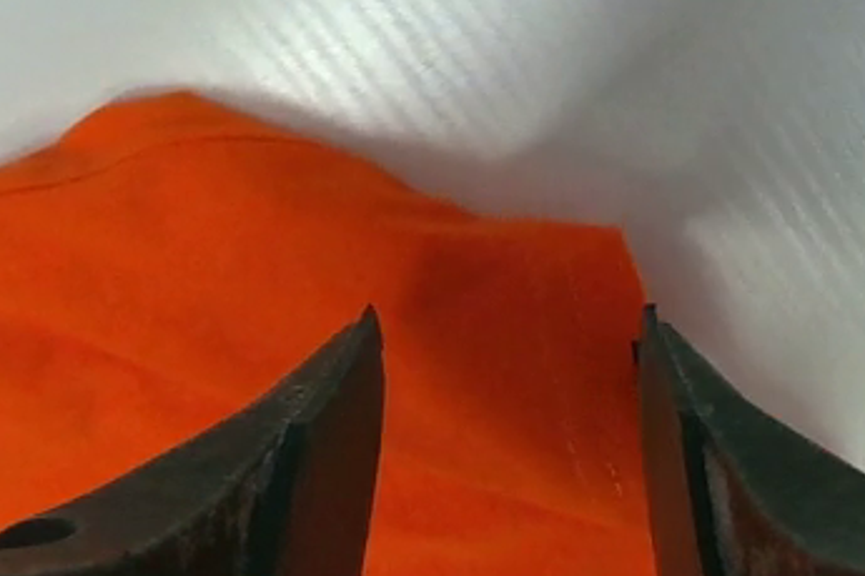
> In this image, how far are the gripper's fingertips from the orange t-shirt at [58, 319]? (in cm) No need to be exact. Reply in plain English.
The gap between the jaw tips and the orange t-shirt at [58, 319] is about 11 cm.
